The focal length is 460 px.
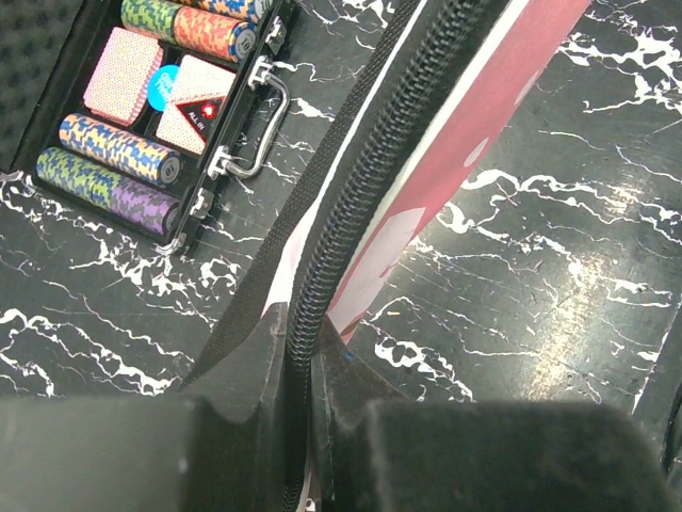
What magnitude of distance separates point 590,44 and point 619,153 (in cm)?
10.1

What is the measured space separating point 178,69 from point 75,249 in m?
0.228

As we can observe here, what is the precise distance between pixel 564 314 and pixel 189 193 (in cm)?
34.7

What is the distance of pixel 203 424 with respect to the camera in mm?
36

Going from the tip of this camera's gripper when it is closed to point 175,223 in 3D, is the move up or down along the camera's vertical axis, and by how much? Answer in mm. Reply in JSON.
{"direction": "up", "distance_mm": 50}

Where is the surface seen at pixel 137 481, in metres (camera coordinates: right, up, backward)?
(-0.013, -0.015, -0.029)

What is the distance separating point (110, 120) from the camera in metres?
0.486

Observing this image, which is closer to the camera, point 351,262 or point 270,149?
point 351,262

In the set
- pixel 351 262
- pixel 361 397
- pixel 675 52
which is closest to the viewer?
pixel 361 397

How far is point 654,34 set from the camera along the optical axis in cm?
40.9

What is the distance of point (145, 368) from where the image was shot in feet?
1.506

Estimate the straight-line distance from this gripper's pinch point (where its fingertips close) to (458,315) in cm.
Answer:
28.7

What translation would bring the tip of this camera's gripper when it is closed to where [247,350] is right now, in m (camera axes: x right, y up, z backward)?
(-0.007, -0.002, 0.046)

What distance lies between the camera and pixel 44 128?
0.480 m

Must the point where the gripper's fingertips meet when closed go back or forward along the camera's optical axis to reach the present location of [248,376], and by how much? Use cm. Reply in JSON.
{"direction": "back", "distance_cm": 6.1}

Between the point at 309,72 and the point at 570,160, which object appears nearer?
the point at 570,160

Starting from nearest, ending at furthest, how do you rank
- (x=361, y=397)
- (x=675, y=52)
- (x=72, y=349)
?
(x=361, y=397)
(x=675, y=52)
(x=72, y=349)

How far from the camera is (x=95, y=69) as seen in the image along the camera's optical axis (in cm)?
48.9

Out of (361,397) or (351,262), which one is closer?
(361,397)

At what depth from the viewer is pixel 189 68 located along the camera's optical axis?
0.460 meters

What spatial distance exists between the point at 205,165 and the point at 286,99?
105 mm

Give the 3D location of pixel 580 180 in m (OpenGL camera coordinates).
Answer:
(0.201, 0.063, -0.405)

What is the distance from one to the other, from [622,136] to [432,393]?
26.9cm

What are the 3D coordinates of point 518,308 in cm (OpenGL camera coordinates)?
(14.9, -4.5, -40.1)

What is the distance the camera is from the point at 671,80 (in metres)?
0.402

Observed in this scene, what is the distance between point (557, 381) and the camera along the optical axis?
388 millimetres

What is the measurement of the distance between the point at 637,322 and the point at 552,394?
8.7 centimetres
